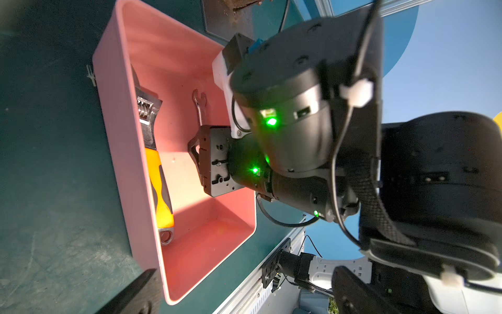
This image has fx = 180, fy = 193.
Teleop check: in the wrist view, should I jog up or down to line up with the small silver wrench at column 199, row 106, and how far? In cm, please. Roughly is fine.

up: 4 centimeters

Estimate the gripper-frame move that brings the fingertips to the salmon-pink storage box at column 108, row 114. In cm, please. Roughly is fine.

left: 13 centimeters; up: 5 centimeters; forward: 10 centimeters

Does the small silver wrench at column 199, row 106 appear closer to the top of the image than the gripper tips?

yes

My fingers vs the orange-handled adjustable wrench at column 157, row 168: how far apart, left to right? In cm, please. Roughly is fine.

left: 11 centimeters

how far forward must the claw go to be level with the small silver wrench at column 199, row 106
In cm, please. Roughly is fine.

21 centimeters

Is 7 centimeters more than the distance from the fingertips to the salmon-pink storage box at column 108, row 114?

no

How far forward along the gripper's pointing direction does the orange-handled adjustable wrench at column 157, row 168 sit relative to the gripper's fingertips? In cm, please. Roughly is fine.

12 centimeters

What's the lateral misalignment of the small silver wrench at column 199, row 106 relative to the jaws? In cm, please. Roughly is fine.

left: 7 centimeters

